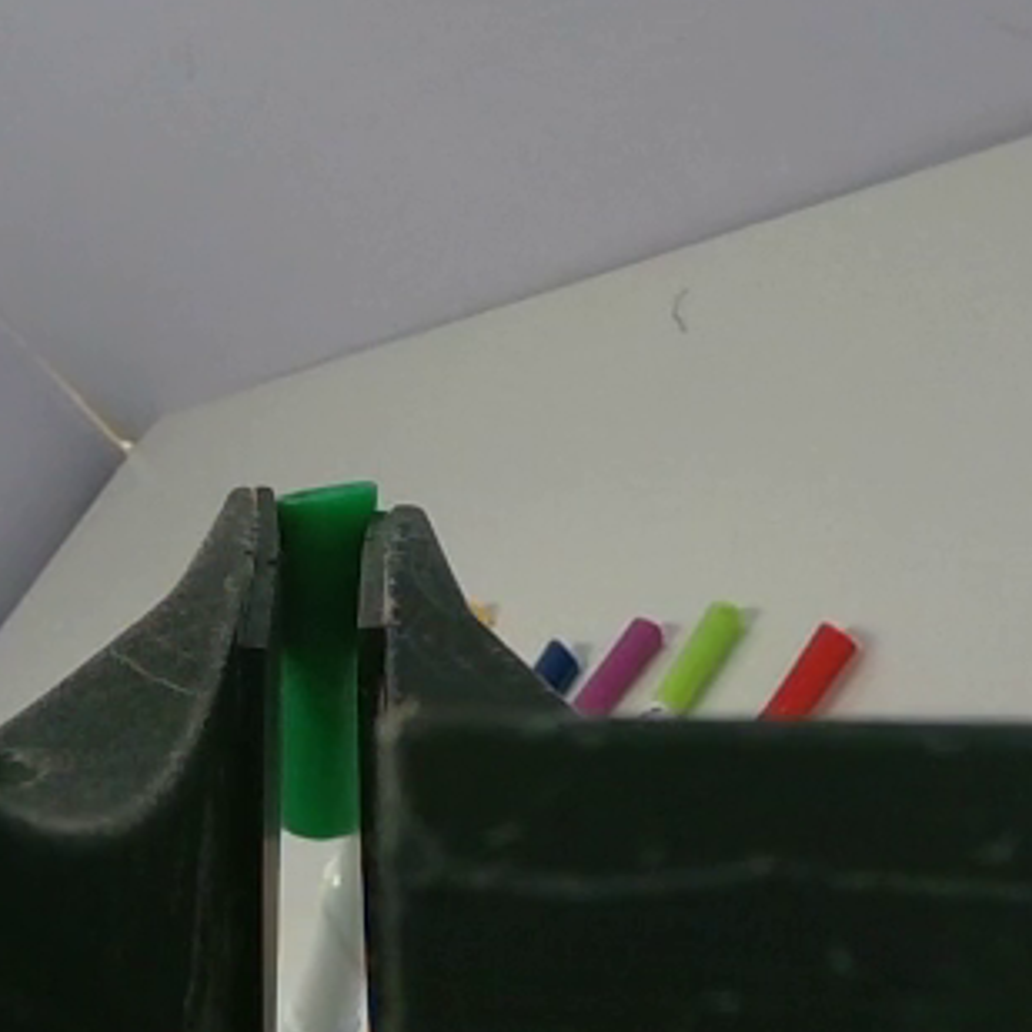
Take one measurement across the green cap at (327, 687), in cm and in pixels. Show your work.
Real size ≈ 3.5 cm
Opposite edges: (327, 489), (327, 836)
Apparent size = 836 - 489 = 347 px
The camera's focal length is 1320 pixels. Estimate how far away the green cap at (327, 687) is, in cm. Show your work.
Depth = focal length × real size / apparent size = 1320 × 3.5 / 347 = 13.3 cm
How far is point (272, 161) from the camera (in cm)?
75.4
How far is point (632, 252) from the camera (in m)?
0.693
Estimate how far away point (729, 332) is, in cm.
58.3
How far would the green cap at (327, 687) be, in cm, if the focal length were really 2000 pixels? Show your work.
Depth = focal length × real size / apparent size = 2000 × 3.5 / 347 = 20.2 cm
